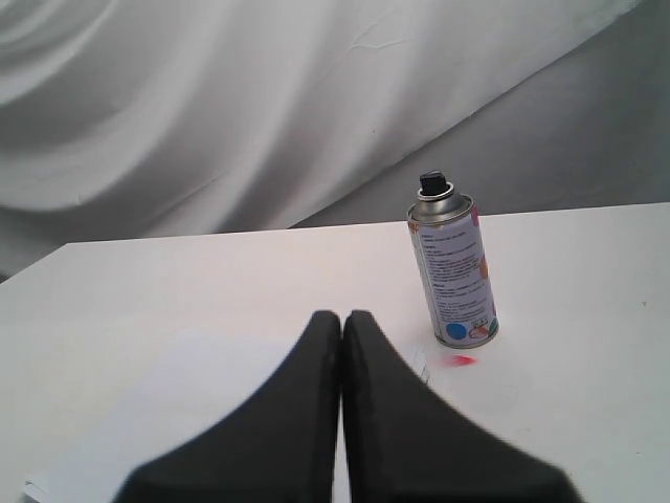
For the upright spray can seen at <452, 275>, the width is 5.7 cm.
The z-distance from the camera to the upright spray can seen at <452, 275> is 44.6 cm.
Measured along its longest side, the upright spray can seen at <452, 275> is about 16.7 cm.
